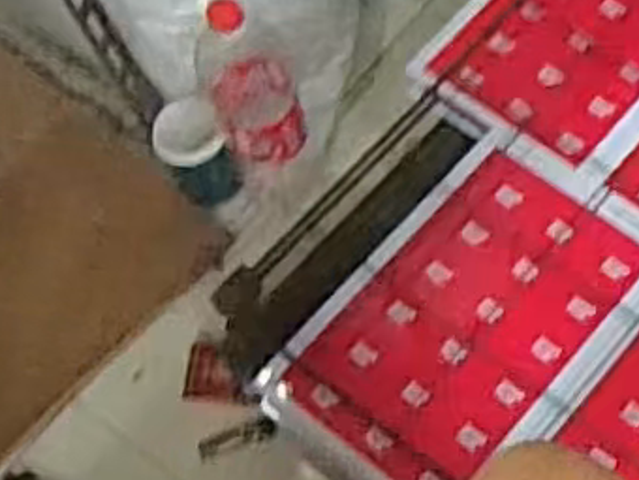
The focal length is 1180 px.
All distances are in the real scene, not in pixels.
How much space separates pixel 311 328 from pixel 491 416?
0.190 metres

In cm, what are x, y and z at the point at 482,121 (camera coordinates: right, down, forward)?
(16.0, -11.4, 113.5)

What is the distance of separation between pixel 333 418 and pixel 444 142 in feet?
0.985

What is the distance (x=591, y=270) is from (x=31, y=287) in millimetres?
622

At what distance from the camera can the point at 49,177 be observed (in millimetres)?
1383

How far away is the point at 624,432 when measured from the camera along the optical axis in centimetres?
94.6

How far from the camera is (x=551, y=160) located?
109.7cm

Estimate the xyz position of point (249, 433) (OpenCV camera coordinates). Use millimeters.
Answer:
(-68, 196, 1195)

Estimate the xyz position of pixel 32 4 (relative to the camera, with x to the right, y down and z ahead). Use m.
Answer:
(-0.324, -0.269, 1.427)

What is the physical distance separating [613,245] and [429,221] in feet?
0.561

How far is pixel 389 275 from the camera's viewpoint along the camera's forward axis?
1.071 metres

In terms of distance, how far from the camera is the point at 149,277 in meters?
1.308

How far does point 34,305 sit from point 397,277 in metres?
0.445

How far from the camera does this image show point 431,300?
104.7 centimetres

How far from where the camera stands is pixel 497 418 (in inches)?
38.35

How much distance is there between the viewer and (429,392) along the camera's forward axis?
39.42 inches

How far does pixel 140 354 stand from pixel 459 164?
1.340ft

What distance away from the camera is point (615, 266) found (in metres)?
1.026
